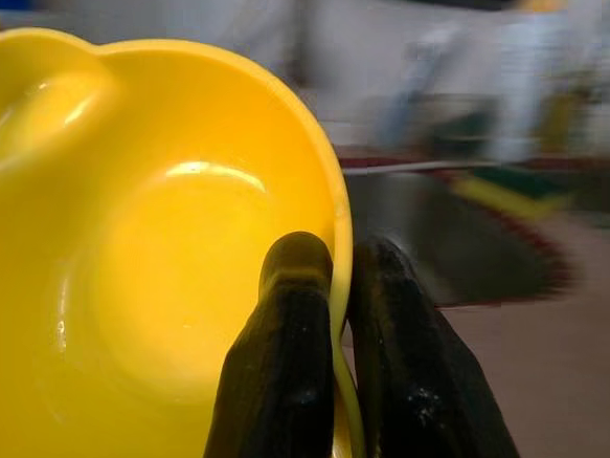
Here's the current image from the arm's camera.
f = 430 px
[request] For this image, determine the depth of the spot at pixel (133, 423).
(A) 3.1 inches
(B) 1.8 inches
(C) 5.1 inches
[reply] C
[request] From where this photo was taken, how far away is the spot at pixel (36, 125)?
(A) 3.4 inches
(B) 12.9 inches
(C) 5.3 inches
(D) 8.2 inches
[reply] C
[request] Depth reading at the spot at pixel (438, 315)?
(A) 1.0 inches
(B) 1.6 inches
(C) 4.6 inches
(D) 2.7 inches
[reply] D
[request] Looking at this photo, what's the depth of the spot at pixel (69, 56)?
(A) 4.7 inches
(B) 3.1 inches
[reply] A
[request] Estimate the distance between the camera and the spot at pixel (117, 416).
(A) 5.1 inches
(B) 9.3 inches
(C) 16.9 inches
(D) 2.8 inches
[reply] A
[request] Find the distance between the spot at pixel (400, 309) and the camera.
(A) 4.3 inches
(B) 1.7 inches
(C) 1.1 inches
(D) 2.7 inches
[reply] D
